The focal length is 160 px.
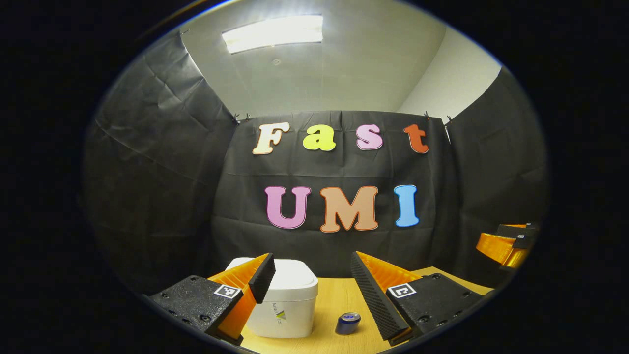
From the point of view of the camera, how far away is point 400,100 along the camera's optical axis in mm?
1951

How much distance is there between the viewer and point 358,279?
0.346 ft

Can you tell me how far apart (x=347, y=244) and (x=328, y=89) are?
7.388ft

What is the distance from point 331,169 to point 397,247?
0.646m

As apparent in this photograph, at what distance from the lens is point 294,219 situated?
0.815 meters

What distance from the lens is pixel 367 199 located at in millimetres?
801

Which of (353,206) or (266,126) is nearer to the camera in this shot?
(353,206)

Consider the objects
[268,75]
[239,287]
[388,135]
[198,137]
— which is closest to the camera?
[239,287]

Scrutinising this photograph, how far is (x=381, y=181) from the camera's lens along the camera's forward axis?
2.713ft

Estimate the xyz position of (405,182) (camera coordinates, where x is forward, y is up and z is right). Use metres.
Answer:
(0.802, -0.027, 0.535)

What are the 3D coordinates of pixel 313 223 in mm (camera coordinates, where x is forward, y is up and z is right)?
(794, -274, -8)

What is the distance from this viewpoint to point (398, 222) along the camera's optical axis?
72.7 cm

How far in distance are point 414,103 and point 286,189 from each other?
213.0 centimetres

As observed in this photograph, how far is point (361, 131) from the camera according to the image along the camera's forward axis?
0.991 metres

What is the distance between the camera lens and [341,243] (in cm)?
74.0

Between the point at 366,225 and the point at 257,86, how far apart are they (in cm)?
239.6

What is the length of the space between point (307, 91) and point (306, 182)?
1.871 meters

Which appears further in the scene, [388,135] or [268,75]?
[268,75]

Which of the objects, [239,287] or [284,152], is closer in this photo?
[239,287]

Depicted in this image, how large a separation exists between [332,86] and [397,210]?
208.0cm

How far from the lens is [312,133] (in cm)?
103.7

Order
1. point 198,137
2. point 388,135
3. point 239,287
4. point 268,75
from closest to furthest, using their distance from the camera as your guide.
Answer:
1. point 239,287
2. point 198,137
3. point 388,135
4. point 268,75

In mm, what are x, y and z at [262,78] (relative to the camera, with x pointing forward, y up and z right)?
(1683, 1605, -745)
